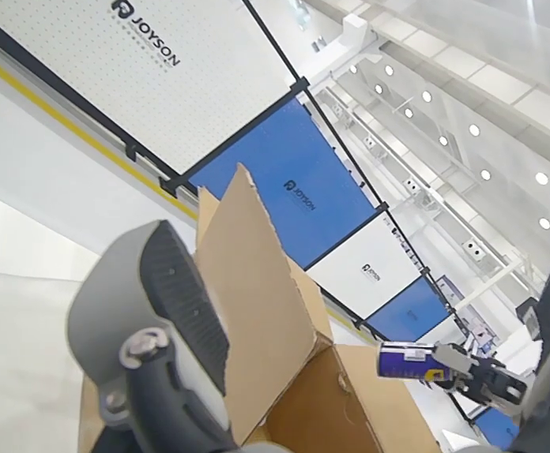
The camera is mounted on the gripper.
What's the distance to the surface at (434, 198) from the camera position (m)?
7.50
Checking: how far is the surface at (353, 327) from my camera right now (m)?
4.49
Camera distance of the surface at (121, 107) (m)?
2.36
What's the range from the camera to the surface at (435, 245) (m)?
7.30
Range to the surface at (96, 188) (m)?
2.04
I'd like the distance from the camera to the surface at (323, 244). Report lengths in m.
3.58
